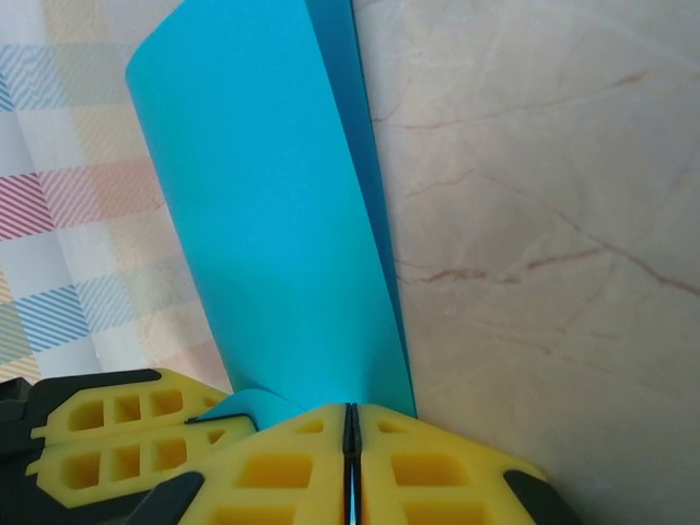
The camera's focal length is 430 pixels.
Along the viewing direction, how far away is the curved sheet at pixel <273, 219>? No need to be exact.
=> 10 centimetres
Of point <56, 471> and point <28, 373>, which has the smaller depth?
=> point <56, 471>
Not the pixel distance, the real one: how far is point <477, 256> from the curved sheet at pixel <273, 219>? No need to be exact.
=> 5 centimetres
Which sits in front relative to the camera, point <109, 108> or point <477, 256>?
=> point <477, 256>
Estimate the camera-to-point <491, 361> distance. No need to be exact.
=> 6 centimetres
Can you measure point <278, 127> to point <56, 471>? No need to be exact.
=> 12 centimetres
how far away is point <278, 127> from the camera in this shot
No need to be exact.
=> 8 centimetres
